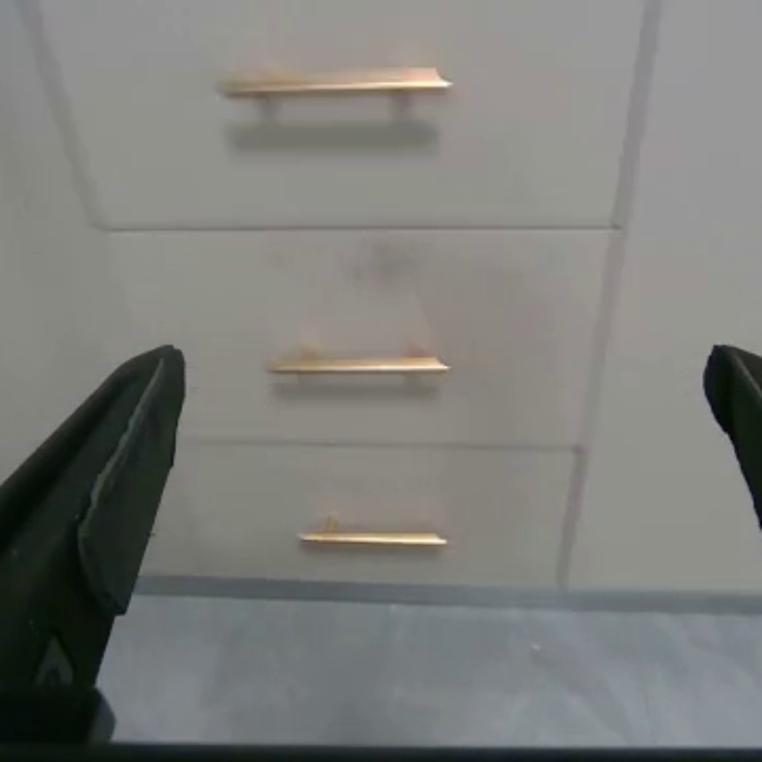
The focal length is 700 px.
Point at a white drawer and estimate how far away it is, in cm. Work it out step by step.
Location: (490, 155)
Edges: (64, 114), (625, 114)
Size in pixels = 625 - 64 = 561 px
Real size ≈ 40.2 cm
Depth = focal length · real size / size in pixels = 700 · 40.2 / 561 = 50.2 cm
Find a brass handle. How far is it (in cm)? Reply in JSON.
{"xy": [386, 81], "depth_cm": 46.7}
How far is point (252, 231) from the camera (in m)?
0.55
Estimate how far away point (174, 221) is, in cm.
55.0
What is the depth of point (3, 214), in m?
0.55
